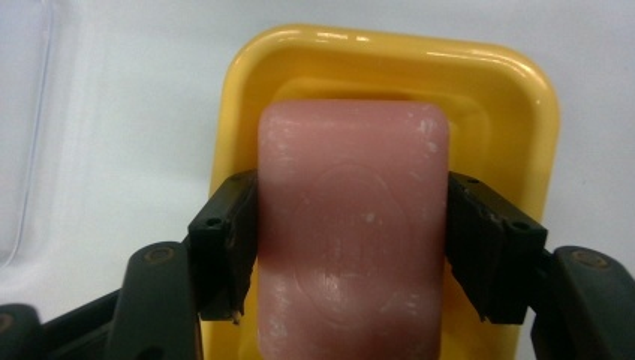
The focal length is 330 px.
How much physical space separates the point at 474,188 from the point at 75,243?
15.8 cm

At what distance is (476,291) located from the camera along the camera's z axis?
0.235 ft

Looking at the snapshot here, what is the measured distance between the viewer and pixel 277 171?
0.077 metres

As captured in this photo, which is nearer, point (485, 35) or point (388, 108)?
point (388, 108)

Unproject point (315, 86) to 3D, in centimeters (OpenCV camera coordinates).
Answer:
(-0.1, -3.1, 10.8)

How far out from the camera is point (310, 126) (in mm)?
75

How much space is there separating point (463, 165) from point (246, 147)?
73mm

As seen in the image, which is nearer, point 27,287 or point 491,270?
point 491,270

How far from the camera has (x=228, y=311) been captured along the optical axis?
0.070 metres

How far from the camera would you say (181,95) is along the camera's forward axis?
132 mm

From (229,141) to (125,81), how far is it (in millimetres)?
73

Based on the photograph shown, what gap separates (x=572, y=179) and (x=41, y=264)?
0.725 ft

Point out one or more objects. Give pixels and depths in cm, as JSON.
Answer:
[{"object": "yellow soap dish", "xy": [375, 68], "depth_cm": 9.5}, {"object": "pink soap bar", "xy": [352, 224], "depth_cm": 7.4}]

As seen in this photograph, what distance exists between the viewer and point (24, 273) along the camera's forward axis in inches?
5.68

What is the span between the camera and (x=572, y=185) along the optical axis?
0.119m

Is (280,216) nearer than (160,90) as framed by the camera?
Yes

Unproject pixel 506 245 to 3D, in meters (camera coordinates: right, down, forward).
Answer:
(0.038, 0.013, 0.064)

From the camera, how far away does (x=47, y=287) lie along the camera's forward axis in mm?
143
